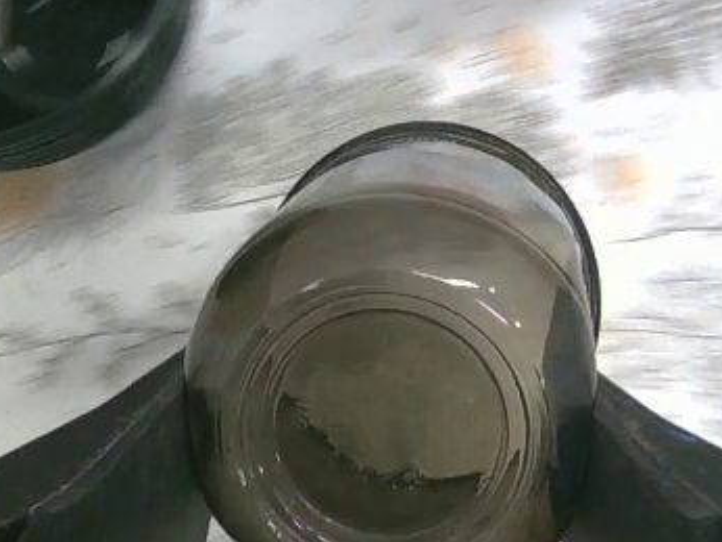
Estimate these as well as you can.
- Say which is more distant from the camera: the surface at (x=3, y=499) or the surface at (x=322, y=361).
- The surface at (x=322, y=361)
- Between the surface at (x=370, y=505) and the surface at (x=109, y=65), what's closest to the camera?
- The surface at (x=370, y=505)
- Give me the depth of the surface at (x=716, y=440). [millimetres]
- 292 millimetres
- the depth at the surface at (x=458, y=165)? [millimetres]
- 139 millimetres
- At what distance from the camera does the surface at (x=76, y=46) appear? [millimetres]
- 239 millimetres
- Kindly provide the distance between the surface at (x=716, y=440) and the surface at (x=76, y=46). [millimetres]
- 253 millimetres
